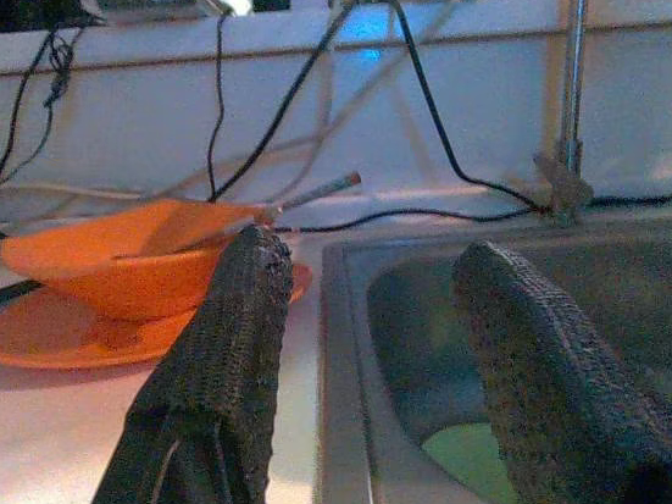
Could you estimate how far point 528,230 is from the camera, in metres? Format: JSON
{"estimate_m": 0.525}
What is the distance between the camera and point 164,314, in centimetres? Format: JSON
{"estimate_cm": 35.7}
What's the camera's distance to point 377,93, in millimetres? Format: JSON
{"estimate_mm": 523}
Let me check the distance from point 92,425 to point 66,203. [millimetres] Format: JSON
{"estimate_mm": 379}
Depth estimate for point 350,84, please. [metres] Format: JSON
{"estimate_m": 0.518}
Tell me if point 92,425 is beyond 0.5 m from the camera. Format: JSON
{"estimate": false}
